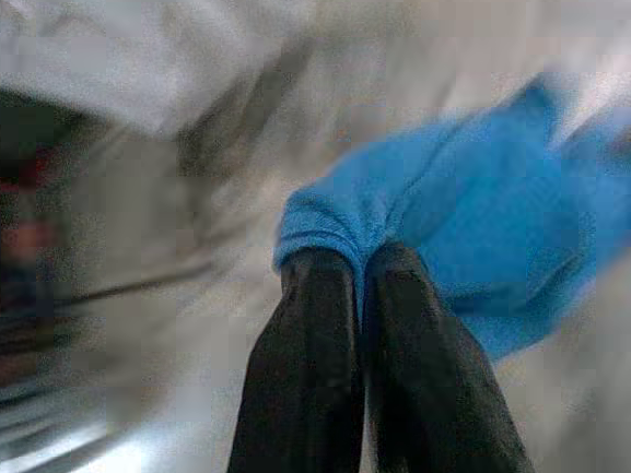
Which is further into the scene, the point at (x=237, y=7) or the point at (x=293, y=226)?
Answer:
point at (x=237, y=7)
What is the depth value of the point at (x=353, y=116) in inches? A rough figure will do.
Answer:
36
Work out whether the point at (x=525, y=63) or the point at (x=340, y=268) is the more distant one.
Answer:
point at (x=525, y=63)
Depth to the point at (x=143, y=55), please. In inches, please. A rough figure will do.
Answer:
26
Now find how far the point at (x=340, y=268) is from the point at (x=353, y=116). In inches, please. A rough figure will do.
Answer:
34
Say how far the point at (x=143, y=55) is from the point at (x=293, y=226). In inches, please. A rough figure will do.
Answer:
27
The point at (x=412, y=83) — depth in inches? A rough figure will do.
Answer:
33
